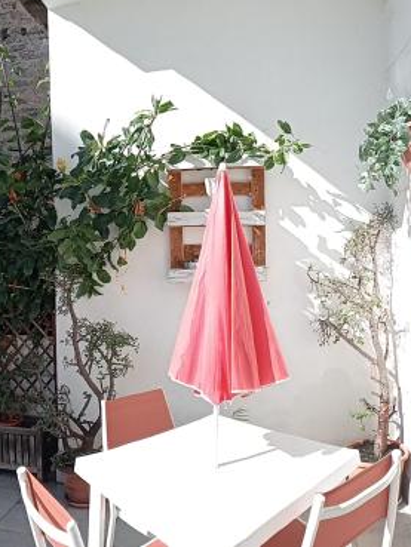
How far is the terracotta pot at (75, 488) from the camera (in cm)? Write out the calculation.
Endpoints: (72, 469), (78, 508)
Real span: about 30.6 cm
Apparent span = sqrt((78 - 72)^2 + (508 - 469)^2) = 39 px
Focal length: about 490 px
Depth = focal length * real span / apparent span = 490 * 30.6 / 39 = 384.5 cm
